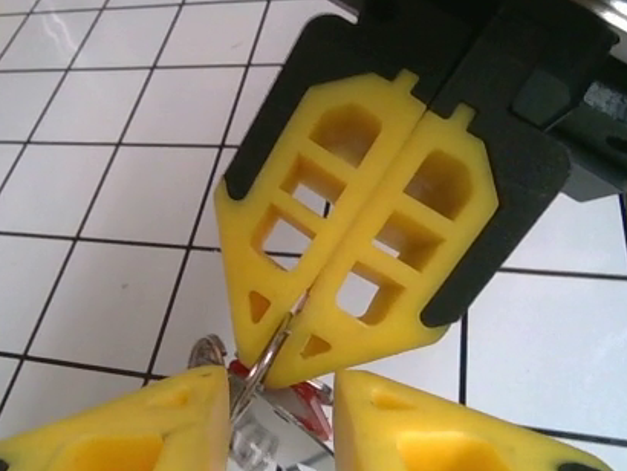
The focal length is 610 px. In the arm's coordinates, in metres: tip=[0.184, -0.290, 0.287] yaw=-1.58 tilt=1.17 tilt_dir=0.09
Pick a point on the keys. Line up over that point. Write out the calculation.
Keys: pixel (274, 438)
Going straight down, the gripper lands at: (312, 454)
Offset right in the image ≈ -0.008 m
Offset up in the image ≈ 0.004 m
Image right, in the arm's axes = (cos(yaw), sin(yaw)) = (cos(-1.58), sin(-1.58)) = (-0.009, -1.000)
Image up, in the arm's axes = (-sin(yaw), cos(yaw)) = (1.000, -0.009)
Move = offset right × image right + offset up × image up = -0.008 × (-0.009, -1.000) + 0.004 × (1.000, -0.009) = (0.004, 0.008) m
Target = tip + move = (0.184, -0.290) + (0.004, 0.008) = (0.188, -0.282) m
Length of the move = √(0.004² + 0.008²) = 0.009 m
Lined up before moving (within 0.02 m)? 0.009 < 0.02, so yes
